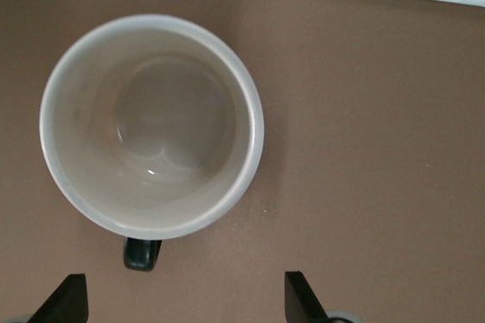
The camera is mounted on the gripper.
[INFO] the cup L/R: Left
